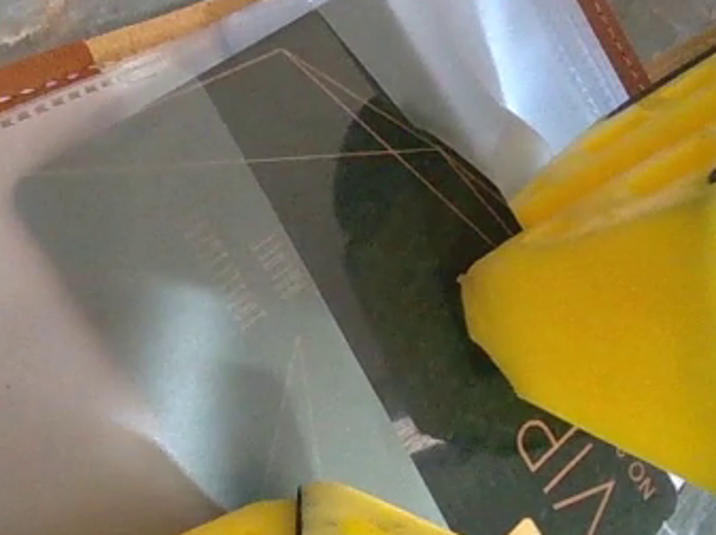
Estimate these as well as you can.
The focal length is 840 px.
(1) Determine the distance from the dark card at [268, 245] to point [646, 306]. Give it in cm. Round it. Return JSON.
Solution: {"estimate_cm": 4}
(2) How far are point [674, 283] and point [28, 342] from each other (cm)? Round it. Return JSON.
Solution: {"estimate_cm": 7}
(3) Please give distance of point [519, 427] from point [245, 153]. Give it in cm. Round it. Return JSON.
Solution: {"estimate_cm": 5}
